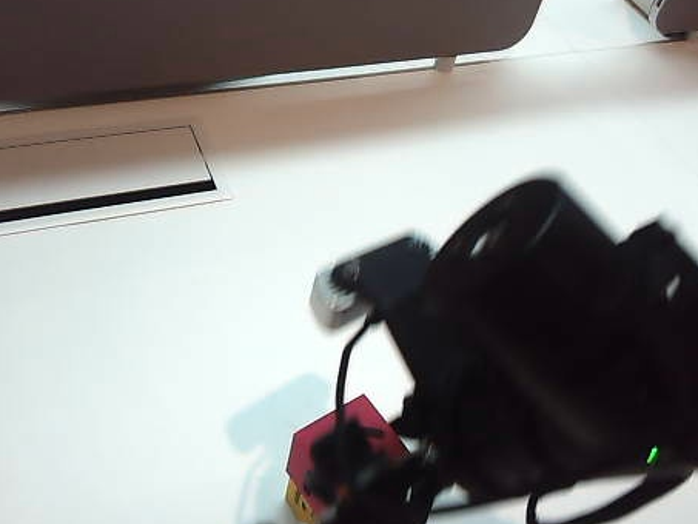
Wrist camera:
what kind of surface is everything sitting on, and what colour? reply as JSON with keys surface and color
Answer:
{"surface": "tabletop", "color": "white"}
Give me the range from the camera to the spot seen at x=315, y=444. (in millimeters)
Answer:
375 millimeters, roughly.
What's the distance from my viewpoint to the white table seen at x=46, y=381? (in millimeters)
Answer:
It's roughly 503 millimeters from the lens.
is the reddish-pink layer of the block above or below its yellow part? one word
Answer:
above
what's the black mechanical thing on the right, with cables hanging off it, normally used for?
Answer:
gripping and moving objects
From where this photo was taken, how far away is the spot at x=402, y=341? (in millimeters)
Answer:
It's about 332 millimeters away.
